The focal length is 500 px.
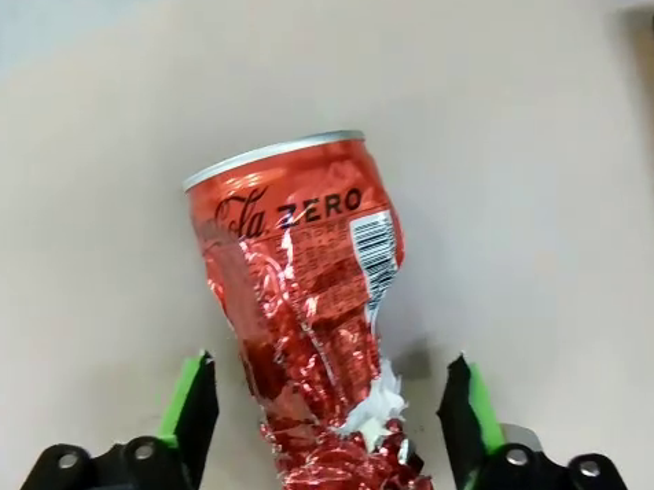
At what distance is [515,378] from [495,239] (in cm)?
5.0

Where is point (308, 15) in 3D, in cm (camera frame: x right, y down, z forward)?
(-0.5, -7.7, 15.5)

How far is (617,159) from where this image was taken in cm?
16.2

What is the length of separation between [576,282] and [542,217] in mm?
27

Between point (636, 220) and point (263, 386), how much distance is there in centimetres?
14.7

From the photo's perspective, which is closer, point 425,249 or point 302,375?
point 302,375

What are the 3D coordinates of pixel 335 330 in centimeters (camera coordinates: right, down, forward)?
(0.2, 2.0, 11.4)

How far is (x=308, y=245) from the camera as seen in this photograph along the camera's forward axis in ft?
0.36

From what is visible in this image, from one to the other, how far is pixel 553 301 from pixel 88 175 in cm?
16.6

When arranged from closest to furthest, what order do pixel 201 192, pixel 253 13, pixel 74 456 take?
pixel 74 456
pixel 201 192
pixel 253 13

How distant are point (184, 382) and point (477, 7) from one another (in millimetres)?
153

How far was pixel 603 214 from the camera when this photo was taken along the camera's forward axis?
16.3cm

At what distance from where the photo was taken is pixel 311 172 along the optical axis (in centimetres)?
10.9

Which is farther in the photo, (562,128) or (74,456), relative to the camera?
(562,128)

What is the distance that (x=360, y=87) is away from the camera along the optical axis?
157 mm

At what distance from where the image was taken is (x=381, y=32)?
0.512 feet

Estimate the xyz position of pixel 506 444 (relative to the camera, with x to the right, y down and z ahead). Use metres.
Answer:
(0.041, 0.044, 0.101)

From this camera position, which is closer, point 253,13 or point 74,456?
point 74,456

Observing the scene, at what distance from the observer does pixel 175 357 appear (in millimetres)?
159

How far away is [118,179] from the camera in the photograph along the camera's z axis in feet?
0.51

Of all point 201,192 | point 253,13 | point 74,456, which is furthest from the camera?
point 253,13

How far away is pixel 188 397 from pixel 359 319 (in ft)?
0.16

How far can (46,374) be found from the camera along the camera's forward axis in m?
0.16
